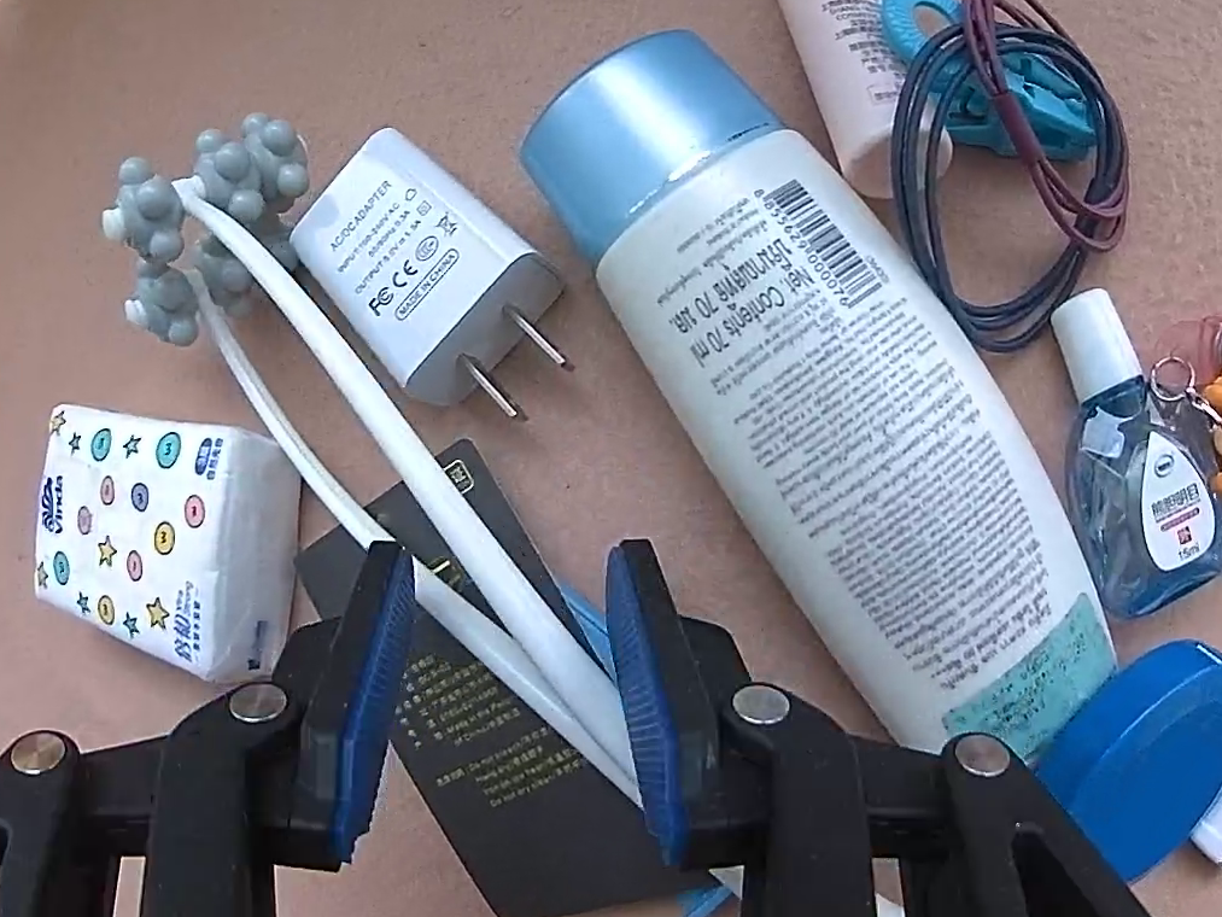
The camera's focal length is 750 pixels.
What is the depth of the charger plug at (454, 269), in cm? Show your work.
Real size ≈ 3.2 cm
Edge pixels: (377, 356), (499, 219)
Size in pixels = √((499 − 377)² + (356 − 219)²) = 183 px
Distance from the camera = focal length × real size / size in pixels = 750 × 3.2 / 183 = 13.1 cm
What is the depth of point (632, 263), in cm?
10.7
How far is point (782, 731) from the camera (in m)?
0.071
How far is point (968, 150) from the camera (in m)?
0.114
